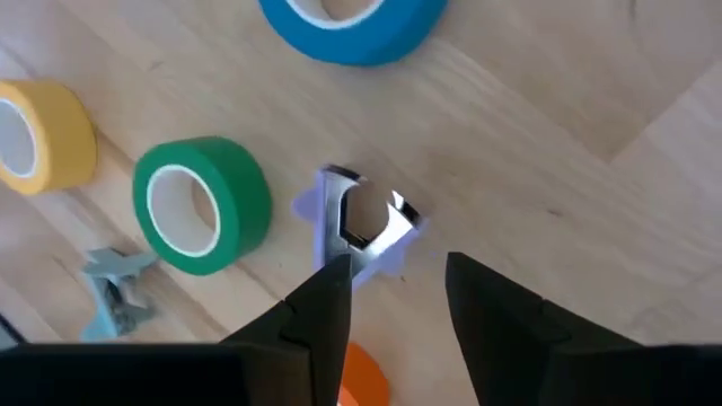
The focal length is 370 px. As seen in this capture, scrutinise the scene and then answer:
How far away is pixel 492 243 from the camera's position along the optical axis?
14.3 centimetres

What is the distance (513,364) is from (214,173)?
0.431 feet

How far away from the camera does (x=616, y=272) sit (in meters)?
0.129

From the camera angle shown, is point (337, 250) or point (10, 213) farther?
point (10, 213)

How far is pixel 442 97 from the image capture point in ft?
0.444

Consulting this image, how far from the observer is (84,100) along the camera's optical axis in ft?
0.677

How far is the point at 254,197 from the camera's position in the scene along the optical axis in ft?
0.535

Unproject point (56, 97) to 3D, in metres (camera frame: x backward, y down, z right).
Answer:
(-0.194, -0.058, -0.164)

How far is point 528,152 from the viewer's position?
0.130 metres

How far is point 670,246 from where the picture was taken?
121 millimetres

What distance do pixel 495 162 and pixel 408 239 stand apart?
4.3 cm

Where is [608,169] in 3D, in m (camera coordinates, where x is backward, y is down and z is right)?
(-0.122, -0.012, 0.083)

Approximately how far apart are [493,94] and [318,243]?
8.7 cm

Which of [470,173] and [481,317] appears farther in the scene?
[470,173]

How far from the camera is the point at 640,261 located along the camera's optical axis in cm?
12.6

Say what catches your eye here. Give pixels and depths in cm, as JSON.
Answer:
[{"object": "purple staple remover", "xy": [333, 226], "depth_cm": 14.4}]

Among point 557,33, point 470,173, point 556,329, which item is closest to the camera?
point 556,329

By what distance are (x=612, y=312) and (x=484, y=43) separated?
108 millimetres
